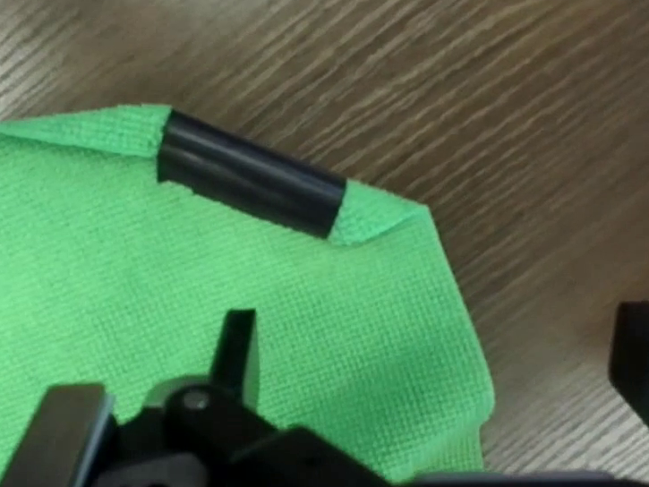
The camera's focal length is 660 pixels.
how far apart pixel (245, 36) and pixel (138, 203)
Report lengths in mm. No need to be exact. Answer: approximately 54 millimetres
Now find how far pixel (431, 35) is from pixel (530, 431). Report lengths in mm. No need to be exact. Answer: approximately 126 millimetres
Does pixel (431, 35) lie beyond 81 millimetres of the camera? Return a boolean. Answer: true
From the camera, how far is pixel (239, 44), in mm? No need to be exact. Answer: approximately 173 millimetres
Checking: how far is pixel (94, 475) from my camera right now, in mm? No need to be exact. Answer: approximately 98 millimetres
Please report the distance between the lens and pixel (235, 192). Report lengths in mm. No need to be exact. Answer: approximately 179 millimetres
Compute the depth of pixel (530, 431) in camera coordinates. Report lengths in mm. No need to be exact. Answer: approximately 208 millimetres
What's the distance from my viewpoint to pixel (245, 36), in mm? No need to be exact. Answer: approximately 173 millimetres
